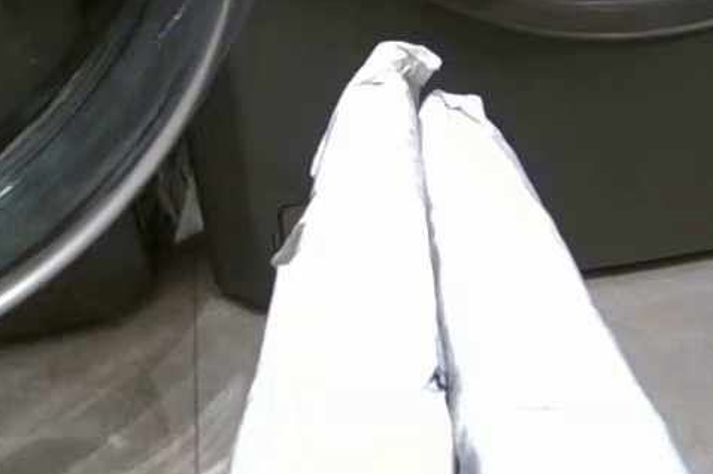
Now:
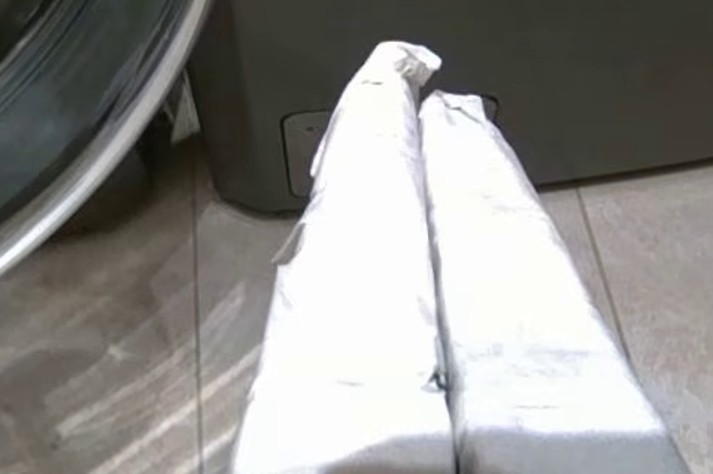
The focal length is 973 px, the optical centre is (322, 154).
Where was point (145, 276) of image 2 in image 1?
[147, 368]
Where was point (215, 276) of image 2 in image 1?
[214, 367]
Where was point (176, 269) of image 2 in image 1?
[177, 361]
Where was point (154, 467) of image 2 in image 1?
out of view
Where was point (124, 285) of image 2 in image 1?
[126, 376]
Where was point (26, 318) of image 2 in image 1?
[29, 408]
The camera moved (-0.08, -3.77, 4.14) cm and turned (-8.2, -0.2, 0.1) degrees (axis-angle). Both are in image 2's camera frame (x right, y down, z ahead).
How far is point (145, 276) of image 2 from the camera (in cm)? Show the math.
Match in image 1: (147, 368)
Lens distortion: small
Without the rotation = (147, 368) rotated by (8.2, 0.2, -0.1) degrees = (154, 226)
Disparity in y = 226 - 276 = -50 px
Pixels from centre = 226 - 154 = 72 px
Depth = (focal length · move down - pixels from centre · move ahead) / disparity = (973 · (-3.77) - 72 · 4.14) / (-50) = (-3668.21 - 298.08) / (-50) = -3966.29 / (-50) = 79.3 cm
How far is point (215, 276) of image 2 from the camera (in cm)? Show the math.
Match in image 1: (214, 367)
Lens distortion: small
Without the rotation = (214, 367) rotated by (8.2, 0.2, -0.1) degrees = (220, 225)
Disparity in y = 225 - 276 = -51 px
Pixels from centre = 225 - 154 = 71 px
Depth = (focal length · move down - pixels from centre · move ahead) / disparity = (973 · (-3.77) - 71 · 4.14) / (-51) = (-3668.21 - 293.94) / (-51) = -3962.15 / (-51) = 77.7 cm
